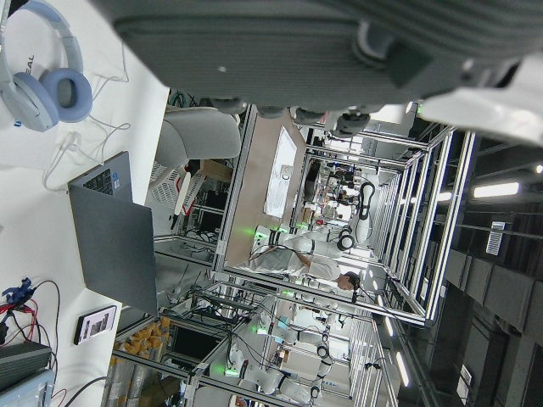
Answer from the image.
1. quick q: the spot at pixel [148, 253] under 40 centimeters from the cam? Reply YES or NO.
NO
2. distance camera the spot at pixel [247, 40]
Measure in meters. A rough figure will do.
The depth is 0.08 meters.
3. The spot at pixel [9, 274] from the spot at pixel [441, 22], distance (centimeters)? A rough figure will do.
That's roughly 95 centimeters.
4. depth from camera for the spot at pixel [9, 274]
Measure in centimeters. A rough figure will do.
That's 81 centimeters.
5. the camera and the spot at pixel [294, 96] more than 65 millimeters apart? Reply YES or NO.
YES
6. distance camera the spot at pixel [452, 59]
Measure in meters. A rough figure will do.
Depth: 0.07 meters.
